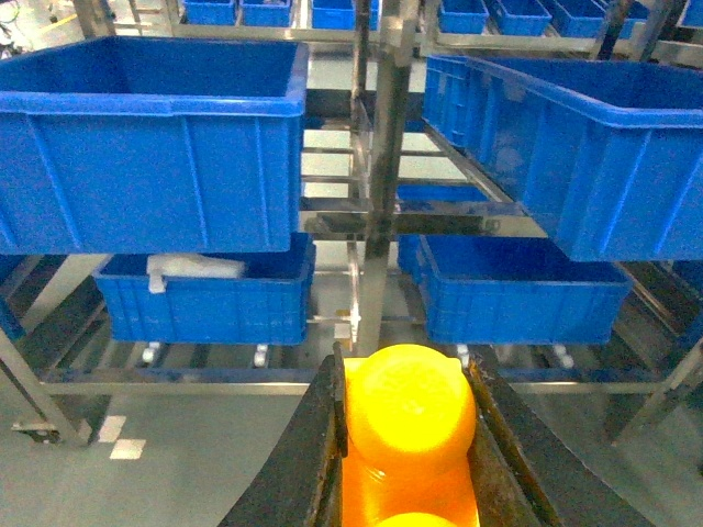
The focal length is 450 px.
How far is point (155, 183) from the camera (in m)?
0.438
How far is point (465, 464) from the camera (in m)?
0.090
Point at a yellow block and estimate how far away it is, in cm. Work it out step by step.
Position in the image: (408, 422)
Endpoints: (347, 435), (473, 435)
Apparent size = 473 - 347 = 126 px
True size ≈ 2.5 cm
Depth = focal length · true size / apparent size = 450 · 2.5 / 126 = 8.9 cm
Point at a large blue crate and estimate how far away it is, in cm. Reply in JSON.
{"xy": [155, 144], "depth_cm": 41.3}
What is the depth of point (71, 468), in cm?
101.4
